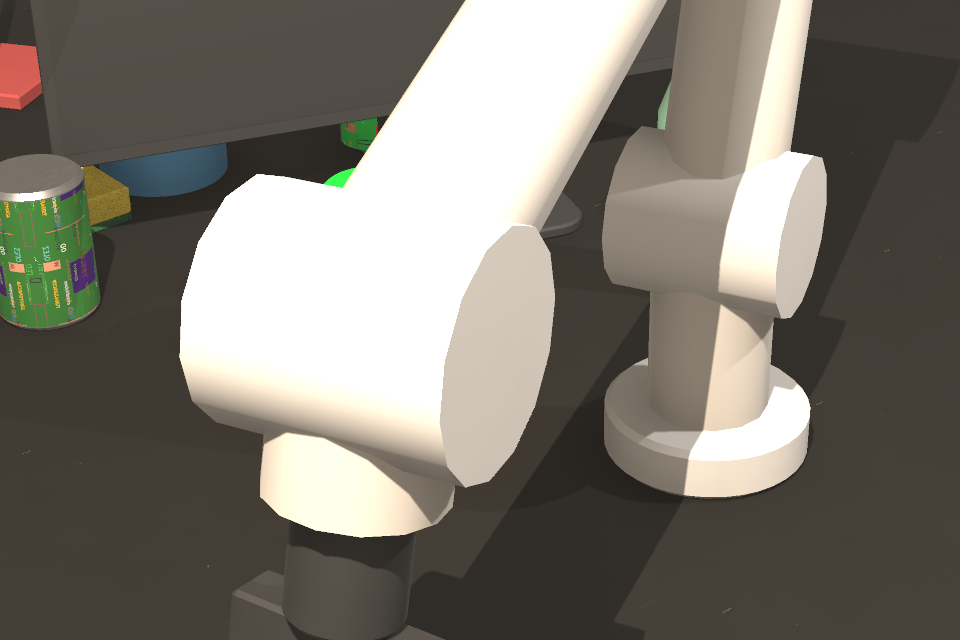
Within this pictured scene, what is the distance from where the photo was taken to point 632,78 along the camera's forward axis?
175.7cm

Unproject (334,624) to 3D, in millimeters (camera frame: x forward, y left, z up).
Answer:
(733, 57, -119)

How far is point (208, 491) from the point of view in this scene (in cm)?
118.5

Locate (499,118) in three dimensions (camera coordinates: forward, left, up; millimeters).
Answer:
(740, -8, 79)

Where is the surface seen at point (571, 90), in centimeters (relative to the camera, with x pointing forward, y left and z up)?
(76.8, -3.7, 9.4)

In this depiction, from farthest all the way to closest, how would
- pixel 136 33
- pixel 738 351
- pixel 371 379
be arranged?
1. pixel 136 33
2. pixel 738 351
3. pixel 371 379

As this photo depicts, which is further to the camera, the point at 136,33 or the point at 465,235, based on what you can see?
the point at 136,33

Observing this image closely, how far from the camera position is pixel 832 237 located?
1471 mm

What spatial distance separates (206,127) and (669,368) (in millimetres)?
446

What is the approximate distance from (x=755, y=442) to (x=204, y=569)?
0.344m

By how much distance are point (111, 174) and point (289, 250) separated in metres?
0.915

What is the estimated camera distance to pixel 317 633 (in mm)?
736

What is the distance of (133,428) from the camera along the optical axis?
1250mm

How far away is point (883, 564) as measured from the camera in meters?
1.108

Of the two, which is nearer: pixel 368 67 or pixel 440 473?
pixel 440 473

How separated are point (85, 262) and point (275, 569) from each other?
1.151 ft

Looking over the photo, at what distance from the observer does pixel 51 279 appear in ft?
4.408

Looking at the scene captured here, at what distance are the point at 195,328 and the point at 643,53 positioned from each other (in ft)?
2.924

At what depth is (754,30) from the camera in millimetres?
1074

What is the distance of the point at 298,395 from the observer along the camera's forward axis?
2.238ft

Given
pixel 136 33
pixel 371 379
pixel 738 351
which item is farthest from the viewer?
pixel 136 33

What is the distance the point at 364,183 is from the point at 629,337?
64.2cm
